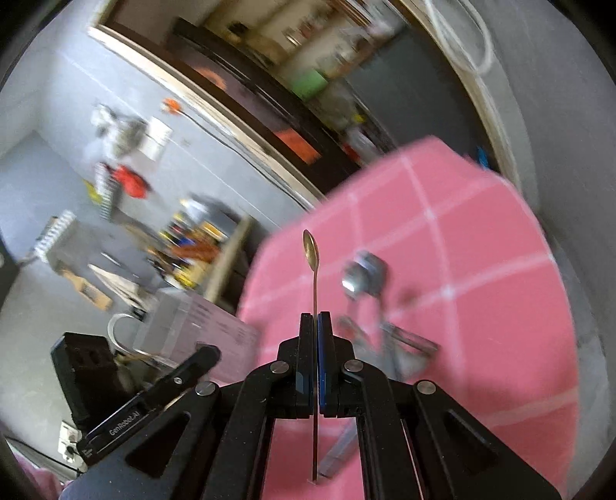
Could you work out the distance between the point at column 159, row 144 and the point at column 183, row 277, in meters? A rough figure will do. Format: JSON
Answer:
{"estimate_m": 0.55}
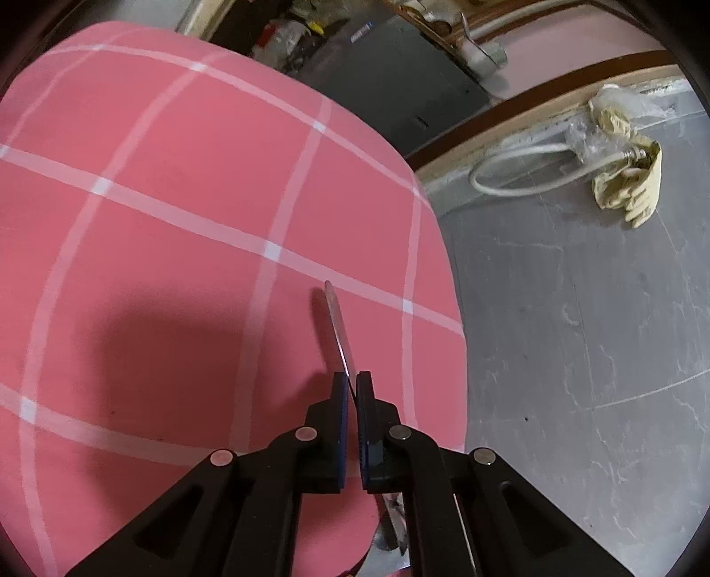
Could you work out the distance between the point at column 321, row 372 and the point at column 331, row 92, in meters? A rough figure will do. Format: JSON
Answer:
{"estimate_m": 0.98}
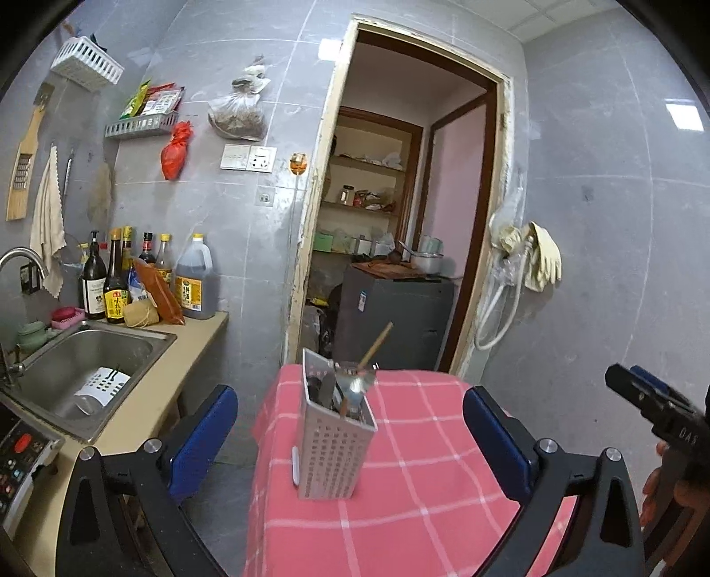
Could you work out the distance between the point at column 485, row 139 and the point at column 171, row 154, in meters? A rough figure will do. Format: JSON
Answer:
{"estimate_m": 1.25}
